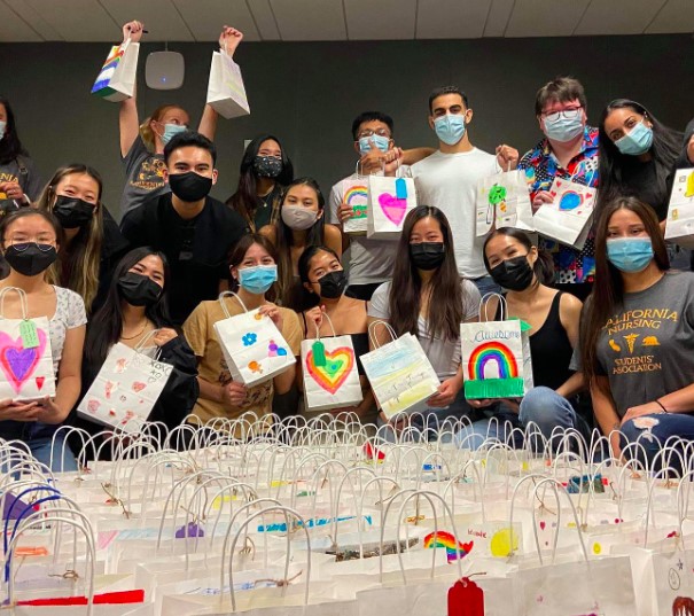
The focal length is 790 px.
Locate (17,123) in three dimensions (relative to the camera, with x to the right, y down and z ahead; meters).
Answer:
(-2.74, -1.54, 6.62)

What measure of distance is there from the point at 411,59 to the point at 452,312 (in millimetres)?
3598

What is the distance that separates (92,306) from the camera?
11.7ft

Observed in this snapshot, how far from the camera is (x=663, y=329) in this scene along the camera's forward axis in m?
2.90

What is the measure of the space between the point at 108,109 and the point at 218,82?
3.19m

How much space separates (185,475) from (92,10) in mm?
4799

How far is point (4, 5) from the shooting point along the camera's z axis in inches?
230

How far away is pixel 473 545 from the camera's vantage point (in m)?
1.59

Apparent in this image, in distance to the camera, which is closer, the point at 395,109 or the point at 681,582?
the point at 681,582

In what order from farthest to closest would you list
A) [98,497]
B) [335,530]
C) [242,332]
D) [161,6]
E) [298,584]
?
[161,6] → [242,332] → [98,497] → [335,530] → [298,584]

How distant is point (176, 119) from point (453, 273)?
1.81 metres

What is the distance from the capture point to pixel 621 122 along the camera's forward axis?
3.52 meters

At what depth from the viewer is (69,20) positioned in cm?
610

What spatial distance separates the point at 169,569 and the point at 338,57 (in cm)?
579

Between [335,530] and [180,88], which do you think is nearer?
[335,530]

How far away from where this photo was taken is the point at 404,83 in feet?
21.6

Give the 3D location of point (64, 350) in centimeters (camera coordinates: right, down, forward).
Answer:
(-114, 17, 322)

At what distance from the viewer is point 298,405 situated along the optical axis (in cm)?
406

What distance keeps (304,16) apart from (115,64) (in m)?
2.46

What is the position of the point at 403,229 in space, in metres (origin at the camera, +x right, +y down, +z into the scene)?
(0.26, -0.36, 3.70)

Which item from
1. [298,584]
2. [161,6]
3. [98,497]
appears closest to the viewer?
[298,584]

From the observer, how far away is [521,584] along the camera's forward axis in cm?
121
